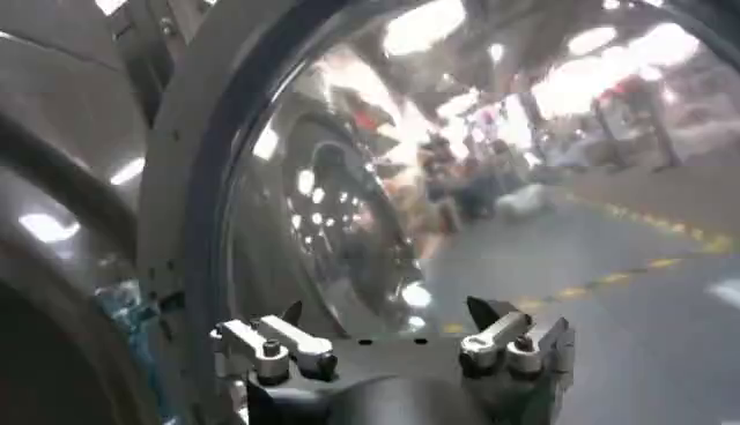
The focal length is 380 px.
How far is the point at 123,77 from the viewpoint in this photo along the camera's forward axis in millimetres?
453

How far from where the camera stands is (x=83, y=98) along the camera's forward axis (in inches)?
15.40

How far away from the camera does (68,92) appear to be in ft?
1.240
